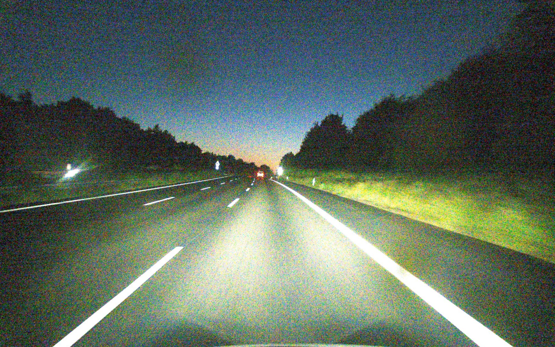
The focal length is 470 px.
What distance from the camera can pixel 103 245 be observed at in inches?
373

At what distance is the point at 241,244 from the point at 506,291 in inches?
211

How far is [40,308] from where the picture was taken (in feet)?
17.0

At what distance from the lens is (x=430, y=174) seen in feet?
79.1

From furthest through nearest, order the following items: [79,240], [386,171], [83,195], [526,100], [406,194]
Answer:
1. [386,171]
2. [83,195]
3. [406,194]
4. [526,100]
5. [79,240]

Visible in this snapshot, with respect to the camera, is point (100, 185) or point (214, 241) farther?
point (100, 185)

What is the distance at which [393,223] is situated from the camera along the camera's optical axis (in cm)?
1460

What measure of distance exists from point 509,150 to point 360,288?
534 inches

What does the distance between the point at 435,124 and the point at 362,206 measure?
449 inches

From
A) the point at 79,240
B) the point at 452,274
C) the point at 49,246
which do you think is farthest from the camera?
the point at 79,240

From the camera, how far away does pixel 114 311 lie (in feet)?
17.0

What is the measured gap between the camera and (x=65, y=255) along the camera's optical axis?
335 inches

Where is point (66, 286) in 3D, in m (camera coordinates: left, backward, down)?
(2.87, -6.21, 1.46)

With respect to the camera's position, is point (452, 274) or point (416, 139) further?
point (416, 139)

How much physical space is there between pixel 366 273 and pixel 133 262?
3.90 meters

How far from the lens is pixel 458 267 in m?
7.65

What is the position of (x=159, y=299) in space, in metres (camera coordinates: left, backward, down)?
(1.47, -5.60, 1.47)

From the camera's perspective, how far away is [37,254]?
845 centimetres

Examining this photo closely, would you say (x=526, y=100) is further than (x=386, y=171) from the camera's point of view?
No

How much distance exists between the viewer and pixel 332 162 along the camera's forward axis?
76184 mm

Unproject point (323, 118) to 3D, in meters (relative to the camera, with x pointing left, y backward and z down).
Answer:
(-7.09, -79.47, -8.40)

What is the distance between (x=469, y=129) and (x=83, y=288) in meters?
20.0

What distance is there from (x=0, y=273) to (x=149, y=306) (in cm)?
308
